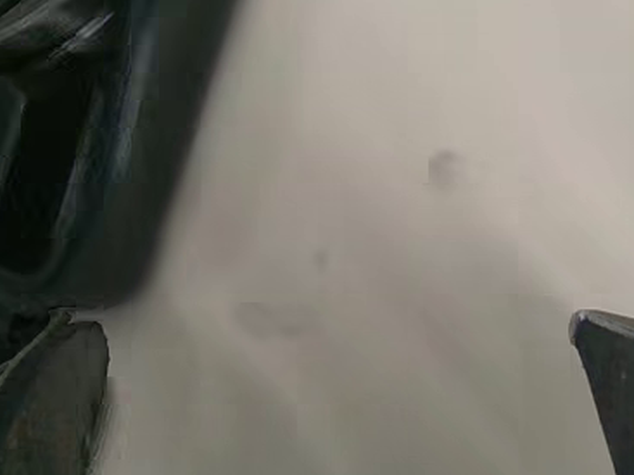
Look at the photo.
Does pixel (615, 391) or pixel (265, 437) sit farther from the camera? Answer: Pixel (265, 437) is the more distant one.
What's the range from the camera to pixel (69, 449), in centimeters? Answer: Pixel (69, 449) sits about 8.0 centimeters away.
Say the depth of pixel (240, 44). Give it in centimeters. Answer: The depth is 15.5 centimeters.
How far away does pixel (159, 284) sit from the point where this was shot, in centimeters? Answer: Somewhere near 15.8 centimeters.
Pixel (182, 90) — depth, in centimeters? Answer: I'd estimate 14.7 centimeters.
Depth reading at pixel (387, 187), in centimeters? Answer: It's roughly 13.9 centimeters from the lens.
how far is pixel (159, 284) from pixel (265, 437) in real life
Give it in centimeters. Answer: That's roughly 4.4 centimeters.
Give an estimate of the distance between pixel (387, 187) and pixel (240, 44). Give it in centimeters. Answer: The distance is about 4.9 centimeters.
